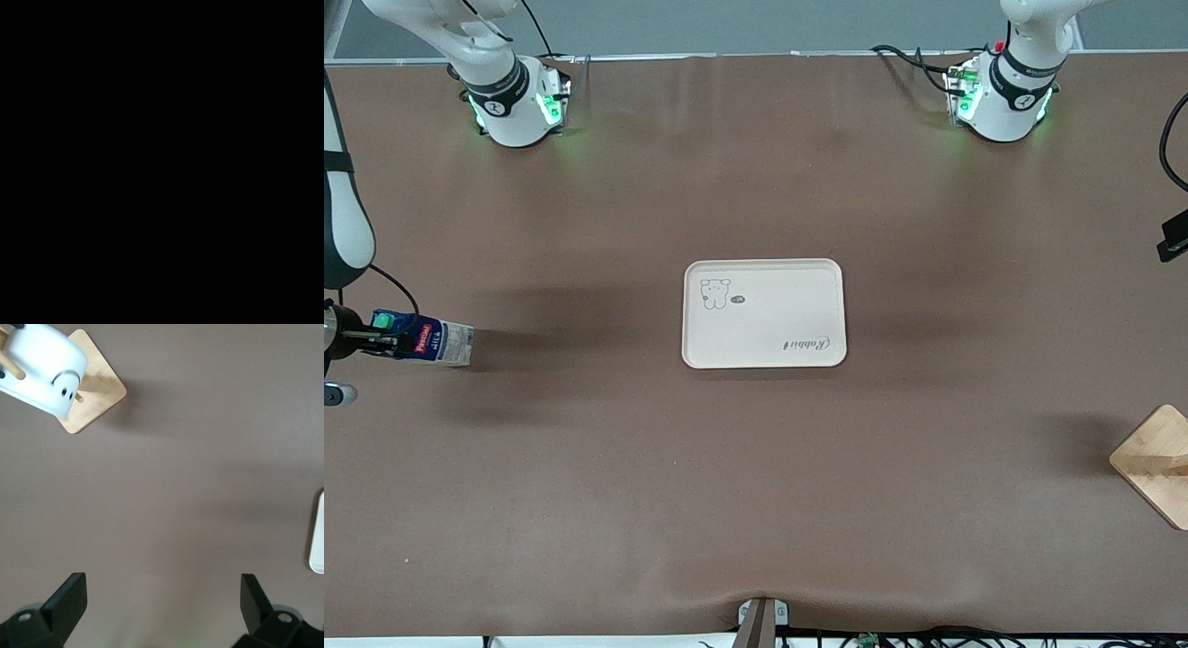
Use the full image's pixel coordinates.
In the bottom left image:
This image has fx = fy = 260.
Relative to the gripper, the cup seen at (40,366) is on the left.
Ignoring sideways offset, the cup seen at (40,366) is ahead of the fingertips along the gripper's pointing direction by 14.5 cm.
